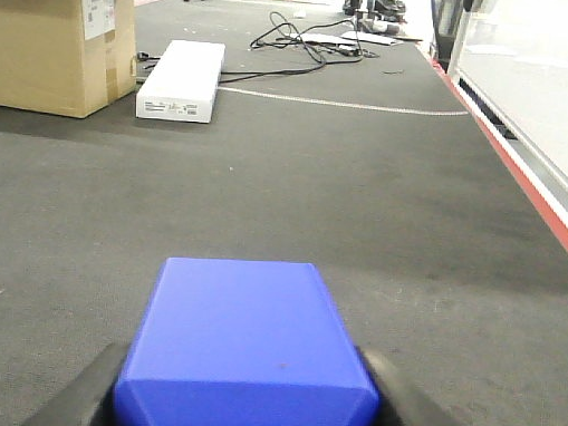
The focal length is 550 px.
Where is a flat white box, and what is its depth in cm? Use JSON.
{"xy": [181, 79], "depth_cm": 111.1}
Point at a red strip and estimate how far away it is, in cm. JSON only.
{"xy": [558, 221], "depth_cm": 76.9}
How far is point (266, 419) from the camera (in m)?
0.090
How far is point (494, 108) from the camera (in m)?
1.201
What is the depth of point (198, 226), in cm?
67.4
